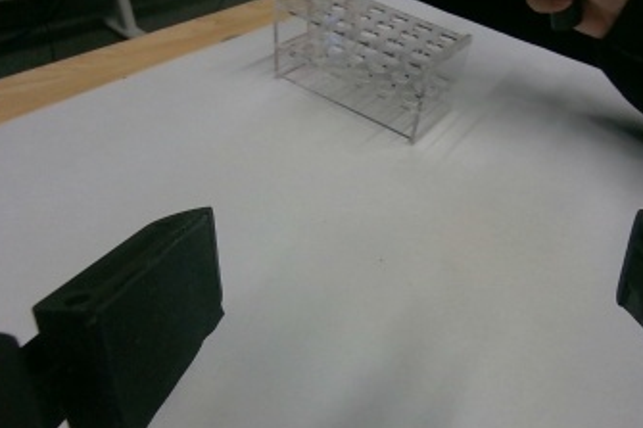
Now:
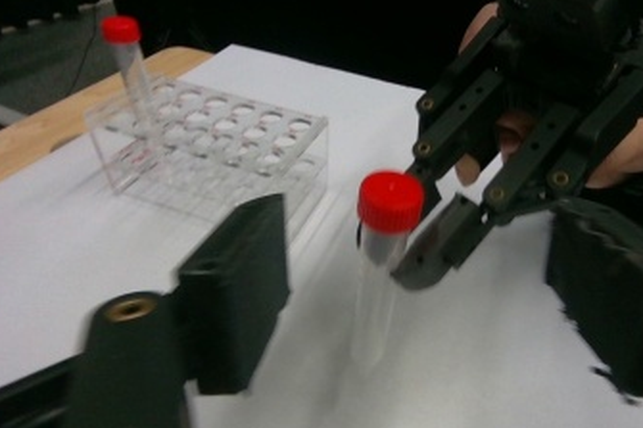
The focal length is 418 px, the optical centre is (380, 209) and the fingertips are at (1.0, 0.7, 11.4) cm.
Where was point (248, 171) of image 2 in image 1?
[404, 61]
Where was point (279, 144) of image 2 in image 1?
[429, 48]
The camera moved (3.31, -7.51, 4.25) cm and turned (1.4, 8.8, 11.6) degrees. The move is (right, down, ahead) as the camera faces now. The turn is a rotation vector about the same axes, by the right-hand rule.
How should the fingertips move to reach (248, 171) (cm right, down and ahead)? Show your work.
In image 1: (404, 61)
Lens distortion: small
With the camera's turn undone = (404, 61) rotated by (-1.4, -8.8, -11.6) degrees = (311, 76)
Shift in y = 76 - 171 = -95 px
Pixels from centre = 76 - 209 = -133 px
Depth = (focal length × move down - pixels from centre × move ahead) / shift = (418 × (-7.51) - (-133) × 4.25) / (-95) = (-3139.18 - (-565.25)) / (-95) = -2573.93 / (-95) = 27.1 cm
Right of the camera = (x - centre x) × depth / focal length = (248 - 380) × 27.1 / 418 = -8.6 cm
Down from the camera = (y - centre y) × depth / focal length = (171 - 209) × 27.1 / 418 = -2.5 cm
Offset = (right, down, depth) - fingertips = (-8.6, -2.5, 27.1) - (1.0, 0.7, 11.4) = (-9.6, -3.2, 15.7) cm
Is that point where the fingertips would close? no
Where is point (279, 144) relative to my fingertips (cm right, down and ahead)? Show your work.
In image 1: (429, 48)
Lens distortion: small
With the camera's turn undone = (429, 48) rotated by (-1.4, -8.8, -11.6) degrees = (333, 60)
Shift in y = 60 - 144 = -84 px
Pixels from centre = 60 - 209 = -149 px
Depth = (focal length × move down - pixels from centre × move ahead) / shift = (418 × (-7.51) - (-149) × 4.25) / (-84) = (-3139.18 - (-633.25)) / (-84) = -2505.93 / (-84) = 29.8 cm
Right of the camera = (x - centre x) × depth / focal length = (279 - 380) × 29.8 / 418 = -7.2 cm
Down from the camera = (y - centre y) × depth / focal length = (144 - 209) × 29.8 / 418 = -4.6 cm
Offset = (right, down, depth) - fingertips = (-7.2, -4.6, 29.8) - (1.0, 0.7, 11.4) = (-8.2, -5.3, 18.4) cm
Is that point where the fingertips would close? no
